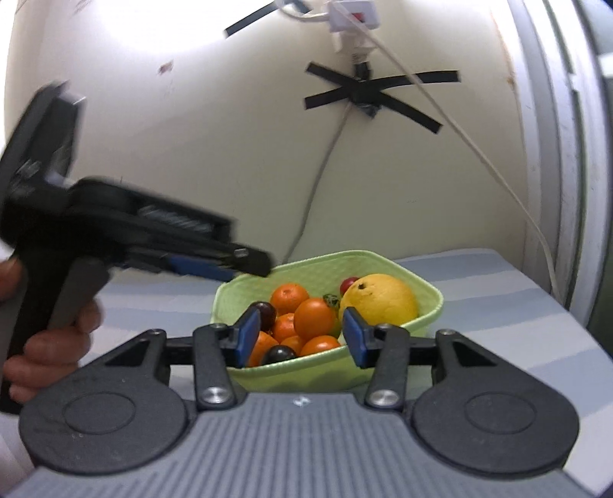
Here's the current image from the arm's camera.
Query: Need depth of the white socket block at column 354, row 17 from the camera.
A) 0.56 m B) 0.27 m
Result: B
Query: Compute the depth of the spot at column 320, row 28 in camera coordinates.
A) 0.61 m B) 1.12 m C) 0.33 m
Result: C
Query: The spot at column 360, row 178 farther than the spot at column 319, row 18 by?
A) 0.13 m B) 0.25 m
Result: A
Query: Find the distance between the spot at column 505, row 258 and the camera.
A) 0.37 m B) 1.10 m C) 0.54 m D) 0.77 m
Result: A
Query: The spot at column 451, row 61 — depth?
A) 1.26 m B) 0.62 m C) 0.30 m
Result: C
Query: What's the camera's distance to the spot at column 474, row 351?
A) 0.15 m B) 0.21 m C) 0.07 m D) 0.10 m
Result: C
